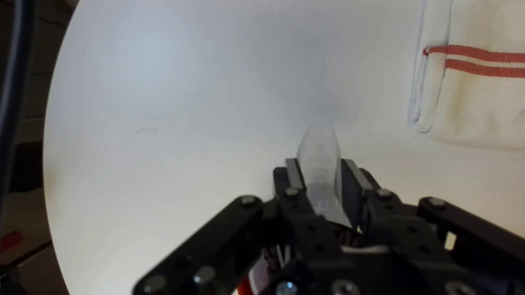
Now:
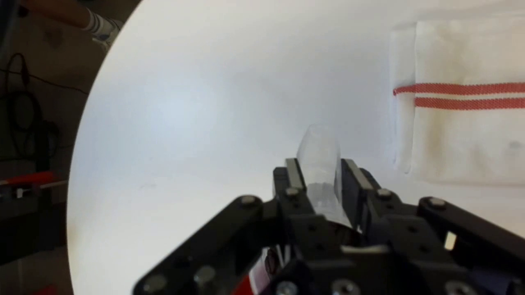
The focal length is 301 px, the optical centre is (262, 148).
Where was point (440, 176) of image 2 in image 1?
[456, 136]
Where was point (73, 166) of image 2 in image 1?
[50, 102]
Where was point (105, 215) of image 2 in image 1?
[92, 159]
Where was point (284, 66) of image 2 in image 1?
[314, 12]
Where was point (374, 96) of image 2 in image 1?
[403, 54]
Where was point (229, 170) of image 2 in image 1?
[243, 118]
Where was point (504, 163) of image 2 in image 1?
[512, 128]
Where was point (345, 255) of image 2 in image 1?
on the gripper
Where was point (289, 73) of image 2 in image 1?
[319, 19]
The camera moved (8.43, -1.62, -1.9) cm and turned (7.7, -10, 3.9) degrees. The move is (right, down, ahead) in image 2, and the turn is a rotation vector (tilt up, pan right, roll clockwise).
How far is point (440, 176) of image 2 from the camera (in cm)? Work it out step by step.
Match in image 1: (456, 136)
Lens distortion: small
Without the rotation = (456, 136) rotated by (-7.7, 10, -3.9) degrees = (541, 161)
Parallax in x = 541 - 440 = 101 px
Pixels from centre = 541 - 262 = 279 px
Depth = (focal length * move right - pixels from centre * move ahead) / parallax = (301 * 8.43 - 279 * (-1.9)) / 101 = (2537.43 - (-530.1)) / 101 = 3067.53 / 101 = 30.4 cm
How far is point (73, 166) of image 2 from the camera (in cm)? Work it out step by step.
Match in image 1: (50, 102)
Lens distortion: small
Without the rotation = (50, 102) rotated by (-7.7, 10, -3.9) degrees = (121, 157)
Parallax in x = 121 - 73 = 48 px
Pixels from centre = 121 - 262 = -141 px
Depth = (focal length * move right - pixels from centre * move ahead) / parallax = (301 * 8.43 - (-141) * (-1.9)) / 48 = (2537.43 - 267.9) / 48 = 2269.53 / 48 = 47.3 cm
